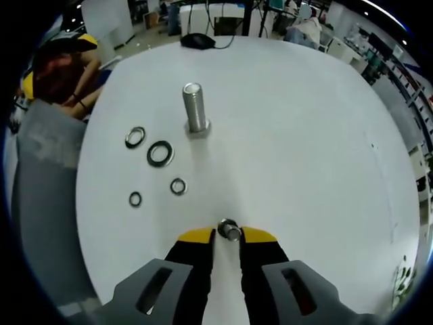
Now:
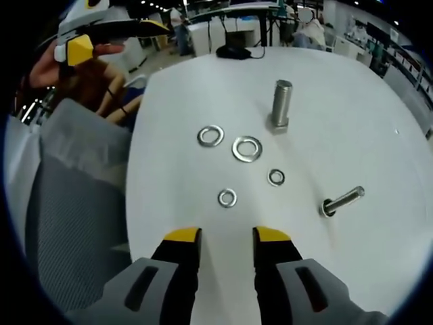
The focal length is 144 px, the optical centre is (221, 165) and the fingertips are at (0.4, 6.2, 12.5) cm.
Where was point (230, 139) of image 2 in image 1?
[149, 142]
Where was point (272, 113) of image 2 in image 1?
[188, 118]
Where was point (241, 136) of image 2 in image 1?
[159, 139]
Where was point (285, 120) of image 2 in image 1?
[201, 126]
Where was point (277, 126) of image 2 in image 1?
[193, 132]
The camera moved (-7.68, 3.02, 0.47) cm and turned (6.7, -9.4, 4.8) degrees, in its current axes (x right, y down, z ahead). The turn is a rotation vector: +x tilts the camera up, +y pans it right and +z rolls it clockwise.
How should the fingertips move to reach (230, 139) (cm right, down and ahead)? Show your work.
Same point in image 1: (149, 142)
Lens distortion: too large to triangulate
Depth ~ 18.1 cm
Right of the camera = (x - centre x) * depth / focal length = (230 - 221) * 18.1 / 144 = 1.1 cm
Down from the camera = (y - centre y) * depth / focal length = (139 - 165) * 18.1 / 144 = -3.3 cm
From the fingertips = (right, down, depth) - fingertips = (1.1, -3.3, 18.1) - (0.4, 6.2, 12.5) = (0.7, -9.5, 5.6) cm
Between the fingers? no
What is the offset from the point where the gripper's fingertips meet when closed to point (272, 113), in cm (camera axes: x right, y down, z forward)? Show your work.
Same point in image 1: (188, 118)
Lens distortion: too large to triangulate
Depth ~ 16.1 cm
Right of the camera ~ 6.2 cm
Down from the camera ~ -6.4 cm
From the fingertips = (right, down, depth) - fingertips = (6.2, -6.4, 16.1) - (0.4, 6.2, 12.5) = (5.8, -12.6, 3.6) cm
Between the fingers? no
